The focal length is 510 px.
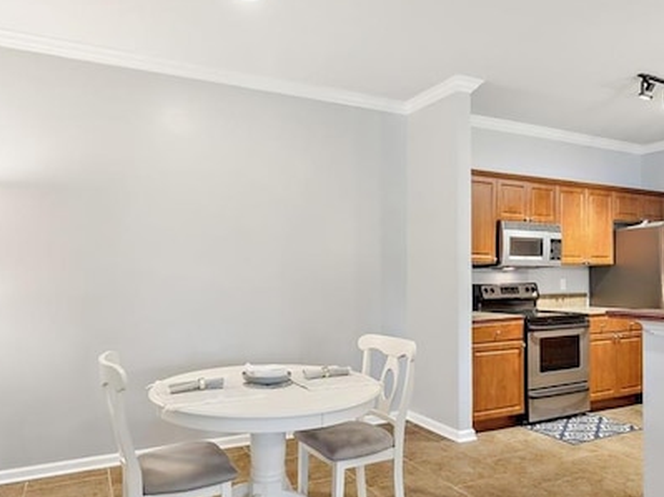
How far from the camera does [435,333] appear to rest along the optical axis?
4.09m

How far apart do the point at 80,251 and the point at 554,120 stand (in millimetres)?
4282

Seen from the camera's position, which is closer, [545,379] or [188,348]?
[188,348]

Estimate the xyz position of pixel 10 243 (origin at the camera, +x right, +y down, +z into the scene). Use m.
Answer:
(-1.97, -0.02, 3.17)

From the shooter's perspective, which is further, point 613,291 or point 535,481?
point 613,291

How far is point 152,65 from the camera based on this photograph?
359 cm

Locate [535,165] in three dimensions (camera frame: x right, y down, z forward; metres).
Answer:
(2.05, -0.83, 5.23)

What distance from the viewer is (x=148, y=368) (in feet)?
11.4

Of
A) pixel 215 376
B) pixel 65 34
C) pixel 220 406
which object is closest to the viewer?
pixel 220 406

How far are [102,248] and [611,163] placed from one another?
5276 millimetres

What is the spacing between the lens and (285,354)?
3.91 m

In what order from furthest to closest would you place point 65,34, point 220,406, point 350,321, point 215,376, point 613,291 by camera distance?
1. point 613,291
2. point 350,321
3. point 65,34
4. point 215,376
5. point 220,406

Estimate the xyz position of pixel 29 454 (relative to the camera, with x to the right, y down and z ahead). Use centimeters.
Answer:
(-189, 129, 314)

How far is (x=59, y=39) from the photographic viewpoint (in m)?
3.29

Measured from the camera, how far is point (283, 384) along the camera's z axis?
2.44m

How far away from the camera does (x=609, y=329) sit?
4760 mm

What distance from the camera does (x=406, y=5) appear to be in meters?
2.89

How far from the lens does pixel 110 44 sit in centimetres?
335

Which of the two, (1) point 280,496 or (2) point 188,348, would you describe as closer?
(1) point 280,496

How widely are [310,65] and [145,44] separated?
1087mm

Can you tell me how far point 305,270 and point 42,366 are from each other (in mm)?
1907

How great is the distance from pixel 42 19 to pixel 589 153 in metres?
5.15

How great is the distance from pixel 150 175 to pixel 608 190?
4378mm
